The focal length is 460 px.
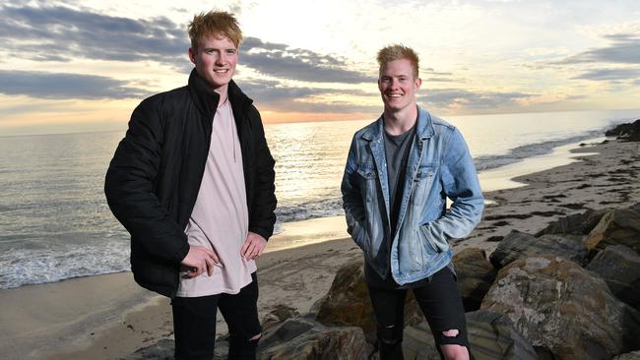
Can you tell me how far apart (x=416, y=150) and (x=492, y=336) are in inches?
77.6

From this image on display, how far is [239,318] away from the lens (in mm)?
2717

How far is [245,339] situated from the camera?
9.14 ft

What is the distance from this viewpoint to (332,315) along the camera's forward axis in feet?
18.2

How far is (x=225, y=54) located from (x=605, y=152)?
3588 centimetres

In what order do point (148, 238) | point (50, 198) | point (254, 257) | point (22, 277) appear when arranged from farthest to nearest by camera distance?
1. point (50, 198)
2. point (22, 277)
3. point (254, 257)
4. point (148, 238)

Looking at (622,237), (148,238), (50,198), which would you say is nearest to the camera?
(148,238)

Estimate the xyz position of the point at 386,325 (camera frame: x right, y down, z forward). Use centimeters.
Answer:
(43, 95, 299)

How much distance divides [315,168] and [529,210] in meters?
26.1

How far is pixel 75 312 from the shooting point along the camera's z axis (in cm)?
903

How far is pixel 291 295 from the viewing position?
872 cm

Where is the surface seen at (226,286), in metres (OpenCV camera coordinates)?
(-0.52, 0.60, 2.55)

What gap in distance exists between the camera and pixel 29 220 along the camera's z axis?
69.4 ft

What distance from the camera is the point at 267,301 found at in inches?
335

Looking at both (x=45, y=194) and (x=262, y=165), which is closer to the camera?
(x=262, y=165)

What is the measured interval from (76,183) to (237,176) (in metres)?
37.5

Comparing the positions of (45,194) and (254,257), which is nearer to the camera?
(254,257)

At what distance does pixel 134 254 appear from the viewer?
2379 mm

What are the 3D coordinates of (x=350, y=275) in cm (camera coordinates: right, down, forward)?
(37, 118, 565)

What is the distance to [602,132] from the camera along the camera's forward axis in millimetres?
64500

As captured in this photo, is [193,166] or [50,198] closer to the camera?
[193,166]

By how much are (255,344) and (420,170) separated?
4.84 ft

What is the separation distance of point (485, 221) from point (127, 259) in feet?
33.7
